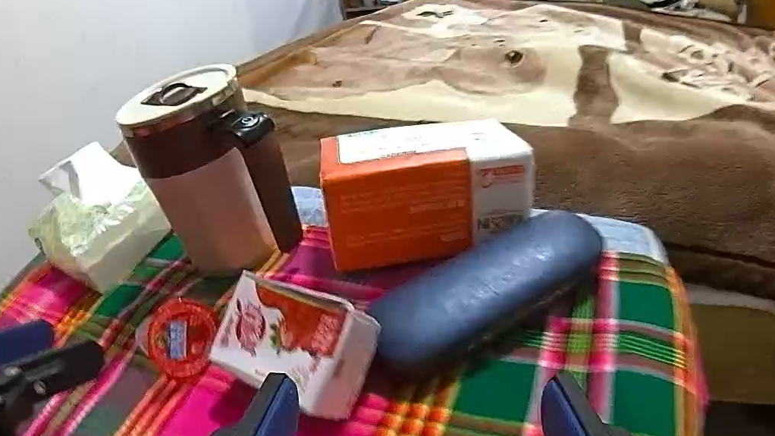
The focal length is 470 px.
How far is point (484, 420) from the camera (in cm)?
20.7
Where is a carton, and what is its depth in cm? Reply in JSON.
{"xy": [298, 341], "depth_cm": 20.5}
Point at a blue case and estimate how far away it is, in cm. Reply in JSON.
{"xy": [487, 288], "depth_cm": 24.2}
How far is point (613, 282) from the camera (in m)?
0.261
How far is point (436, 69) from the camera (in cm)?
83.9
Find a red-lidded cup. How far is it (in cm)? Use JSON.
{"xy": [182, 335], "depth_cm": 23.6}
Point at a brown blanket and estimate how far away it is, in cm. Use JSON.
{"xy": [692, 129], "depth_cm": 47.4}
